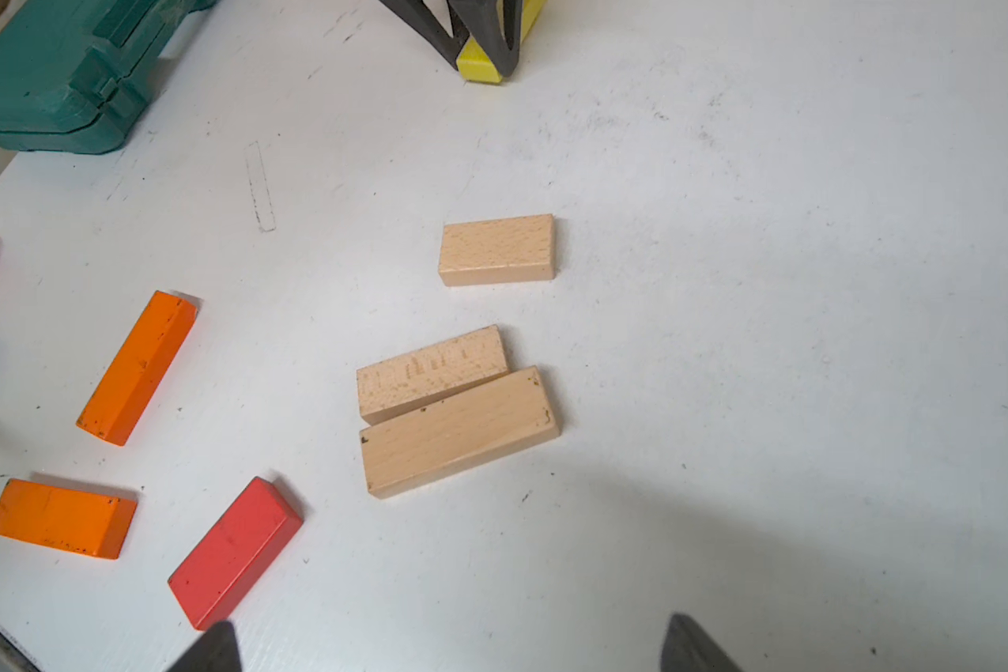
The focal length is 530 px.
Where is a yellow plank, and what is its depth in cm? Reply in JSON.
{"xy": [474, 65], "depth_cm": 34.8}
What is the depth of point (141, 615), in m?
0.269
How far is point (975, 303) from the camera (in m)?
0.213
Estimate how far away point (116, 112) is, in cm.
45.9
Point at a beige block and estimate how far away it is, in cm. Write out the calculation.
Location: (490, 420)
Edge pixels: (363, 466), (548, 400)
Apparent span = sqrt((548 - 363)**2 + (466 - 400)**2) = 196 px
Real span ~ 9.0 cm
Distance = focal length * real span / apparent span = 530 * 9.0 / 196 = 24.3 cm
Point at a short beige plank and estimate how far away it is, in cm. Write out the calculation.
Location: (401, 384)
Edge pixels: (358, 399), (504, 351)
Apparent span = sqrt((504 - 358)**2 + (399 - 351)**2) = 154 px
Real span ~ 7.6 cm
Distance = focal length * real span / apparent span = 530 * 7.6 / 154 = 26.2 cm
